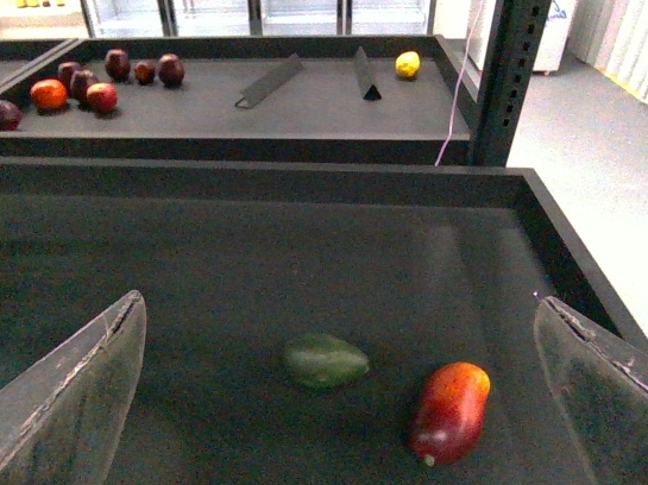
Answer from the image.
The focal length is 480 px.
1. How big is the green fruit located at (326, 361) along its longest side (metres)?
0.094 m end to end.
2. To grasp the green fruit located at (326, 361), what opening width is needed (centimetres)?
Just about 5.8 cm.
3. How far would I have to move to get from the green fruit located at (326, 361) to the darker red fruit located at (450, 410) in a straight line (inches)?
Somewhere around 5.3 in.
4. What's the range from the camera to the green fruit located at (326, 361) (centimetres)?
Its depth is about 51.6 cm.
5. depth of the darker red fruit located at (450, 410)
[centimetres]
About 45.9 cm.
